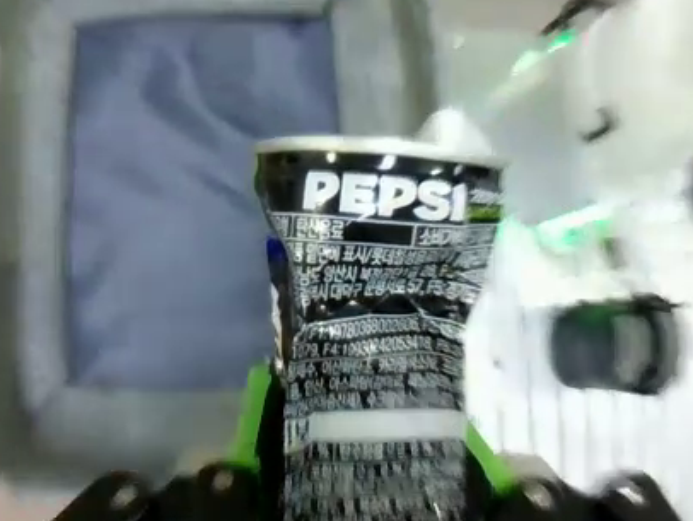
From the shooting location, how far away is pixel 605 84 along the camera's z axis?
1.151ft

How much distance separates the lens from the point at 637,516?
93 millimetres

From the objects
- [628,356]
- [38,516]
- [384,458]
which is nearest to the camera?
[384,458]

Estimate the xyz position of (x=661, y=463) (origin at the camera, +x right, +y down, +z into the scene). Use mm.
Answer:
(298, 187, 506)

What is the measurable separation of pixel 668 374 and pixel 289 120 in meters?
0.33

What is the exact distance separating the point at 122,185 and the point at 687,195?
0.51 m

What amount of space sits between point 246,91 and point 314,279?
0.26 metres

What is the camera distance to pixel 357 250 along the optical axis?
4.29 inches

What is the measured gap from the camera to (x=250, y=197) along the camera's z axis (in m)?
0.33

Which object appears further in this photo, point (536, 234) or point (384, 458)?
point (536, 234)

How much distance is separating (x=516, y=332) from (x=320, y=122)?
257 millimetres

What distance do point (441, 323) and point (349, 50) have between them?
0.27 meters

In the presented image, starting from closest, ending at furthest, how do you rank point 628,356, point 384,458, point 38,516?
point 384,458 < point 38,516 < point 628,356

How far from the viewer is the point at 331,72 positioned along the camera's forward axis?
1.161 ft

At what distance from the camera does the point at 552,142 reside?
421mm

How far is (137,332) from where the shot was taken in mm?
299

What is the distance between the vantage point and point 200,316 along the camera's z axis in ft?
1.01

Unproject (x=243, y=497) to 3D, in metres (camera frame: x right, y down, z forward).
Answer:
(-0.017, 0.040, 0.097)

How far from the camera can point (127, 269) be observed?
30.7 cm

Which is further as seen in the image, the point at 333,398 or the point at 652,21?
the point at 652,21

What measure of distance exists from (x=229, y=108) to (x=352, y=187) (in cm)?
24.9

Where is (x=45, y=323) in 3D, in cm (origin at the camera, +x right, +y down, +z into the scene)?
(-15.4, 3.2, 28.7)
